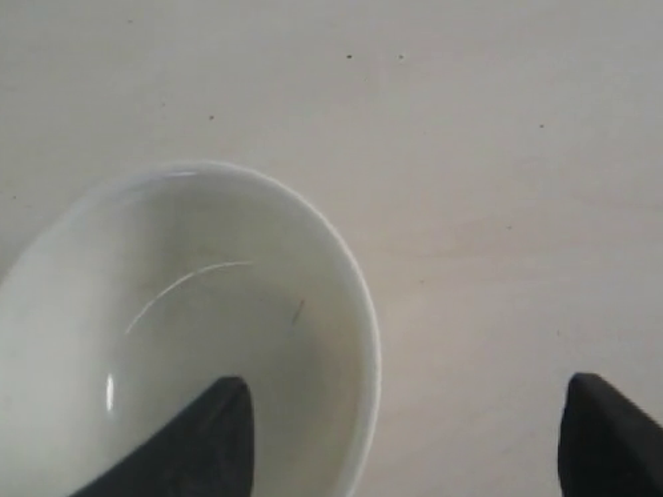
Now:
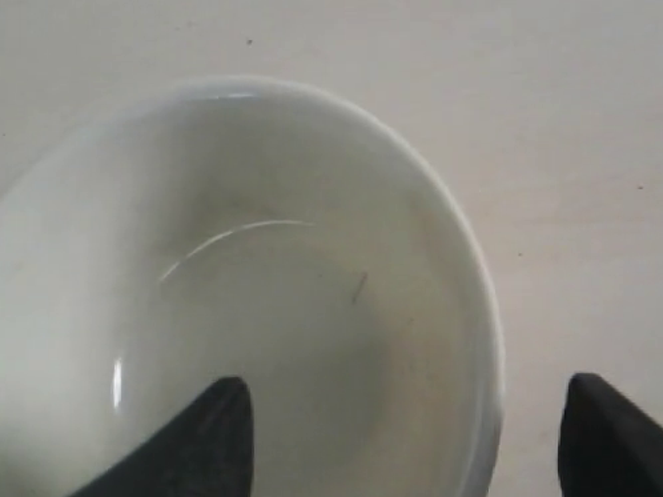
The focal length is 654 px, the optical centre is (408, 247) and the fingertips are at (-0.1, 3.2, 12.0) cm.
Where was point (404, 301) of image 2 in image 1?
[332, 321]
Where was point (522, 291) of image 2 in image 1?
[424, 311]
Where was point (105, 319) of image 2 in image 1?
[98, 344]
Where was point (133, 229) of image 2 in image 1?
[119, 274]
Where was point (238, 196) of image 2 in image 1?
[202, 245]
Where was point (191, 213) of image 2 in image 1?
[164, 260]
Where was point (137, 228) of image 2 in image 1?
[123, 273]
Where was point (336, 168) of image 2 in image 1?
[271, 225]
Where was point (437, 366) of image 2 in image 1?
[358, 371]
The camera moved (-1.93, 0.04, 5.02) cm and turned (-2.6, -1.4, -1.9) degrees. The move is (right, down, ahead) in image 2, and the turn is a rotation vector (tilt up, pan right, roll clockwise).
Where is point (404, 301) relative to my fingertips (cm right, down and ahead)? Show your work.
Same point in image 1: (332, 321)
Lens distortion: small
Without the rotation = (332, 321) rotated by (2.6, 1.4, 1.9) degrees = (347, 289)
Parallax in x = 347 - 404 = -57 px
Pixels from centre = 347 - 408 = -61 px
Depth = (focal length · move right - pixels from centre · move ahead) / parallax = (654 · (-1.93) - (-61) · 5.02) / (-57) = (-1262.22 - (-306.22)) / (-57) = -956 / (-57) = 16.8 cm
Right of the camera = (x - centre x) · depth / focal length = (404 - 408) · 16.8 / 654 = -0.1 cm
Down from the camera = (y - centre y) · depth / focal length = (301 - 247) · 16.8 / 654 = 1.4 cm
From the fingertips = (right, down, depth) - fingertips = (-0.1, 1.4, 16.8) - (-0.1, 3.2, 12.0) = (0.0, -1.8, 4.8) cm
Between the fingers? no
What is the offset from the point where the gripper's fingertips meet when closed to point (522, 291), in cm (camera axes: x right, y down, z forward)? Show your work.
Same point in image 1: (424, 311)
Lens distortion: small
Without the rotation = (424, 311) rotated by (2.6, 1.4, 1.9) degrees = (438, 282)
Parallax in x = 438 - 522 = -84 px
Pixels from centre = 438 - 408 = 30 px
Depth = (focal length · move right - pixels from centre · move ahead) / parallax = (654 · (-1.93) - 30 · 5.02) / (-84) = (-1262.22 - 150.6) / (-84) = -1412.82 / (-84) = 16.8 cm
Right of the camera = (x - centre x) · depth / focal length = (522 - 408) · 16.8 / 654 = 2.9 cm
Down from the camera = (y - centre y) · depth / focal length = (291 - 247) · 16.8 / 654 = 1.1 cm
From the fingertips = (right, down, depth) - fingertips = (2.9, 1.1, 16.8) - (-0.1, 3.2, 12.0) = (3.0, -2.1, 4.8) cm
Between the fingers? no
